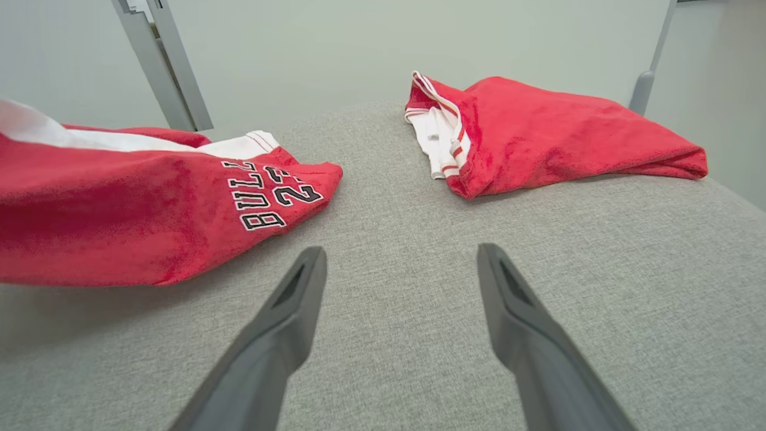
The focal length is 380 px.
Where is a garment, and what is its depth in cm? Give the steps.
Pixel: (508, 135)
Opposite edges: (415, 132), (704, 154)
Apparent size = sqrt((704 - 415)^2 + (154 - 132)^2) = 290 px
Real size ≈ 23.6 cm
Depth = focal length * real size / apparent size = 380 * 23.6 / 290 = 30.9 cm
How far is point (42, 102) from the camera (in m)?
0.62
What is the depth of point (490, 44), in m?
0.74
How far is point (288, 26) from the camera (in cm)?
65.0
